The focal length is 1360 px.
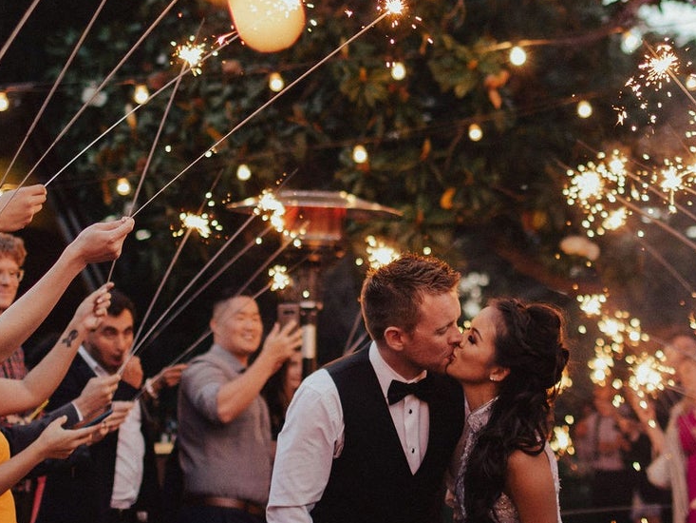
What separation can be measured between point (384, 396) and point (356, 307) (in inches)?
338

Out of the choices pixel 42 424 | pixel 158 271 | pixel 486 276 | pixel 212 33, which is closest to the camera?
pixel 42 424

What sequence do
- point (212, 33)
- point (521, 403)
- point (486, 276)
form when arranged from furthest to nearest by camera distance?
point (486, 276) > point (212, 33) > point (521, 403)

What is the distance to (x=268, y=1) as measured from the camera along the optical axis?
932cm

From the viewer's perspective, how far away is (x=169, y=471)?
770 cm

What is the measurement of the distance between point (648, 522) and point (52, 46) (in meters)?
6.46

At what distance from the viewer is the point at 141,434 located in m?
7.22

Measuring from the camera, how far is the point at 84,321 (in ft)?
14.9

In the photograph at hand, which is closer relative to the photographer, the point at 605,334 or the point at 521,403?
the point at 521,403

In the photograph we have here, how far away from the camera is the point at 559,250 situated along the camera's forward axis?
36.8 ft

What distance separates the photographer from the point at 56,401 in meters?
7.04

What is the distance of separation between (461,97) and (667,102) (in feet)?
5.07

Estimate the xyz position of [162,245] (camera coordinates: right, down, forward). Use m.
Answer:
(-1.46, -0.13, 10.84)

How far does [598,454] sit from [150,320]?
4.07 meters

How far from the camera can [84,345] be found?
632cm

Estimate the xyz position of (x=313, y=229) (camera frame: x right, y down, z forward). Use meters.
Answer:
(-0.18, -0.17, 7.13)

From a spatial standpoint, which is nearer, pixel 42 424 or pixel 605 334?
pixel 42 424

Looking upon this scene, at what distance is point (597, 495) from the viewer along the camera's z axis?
11501 millimetres

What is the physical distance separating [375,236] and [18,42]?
19.1ft

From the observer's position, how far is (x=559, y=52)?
11.0 meters

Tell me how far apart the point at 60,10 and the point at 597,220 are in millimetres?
6050

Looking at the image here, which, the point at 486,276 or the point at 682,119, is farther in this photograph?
the point at 486,276

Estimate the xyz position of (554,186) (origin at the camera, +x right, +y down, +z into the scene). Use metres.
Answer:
(1.59, -0.57, 10.38)
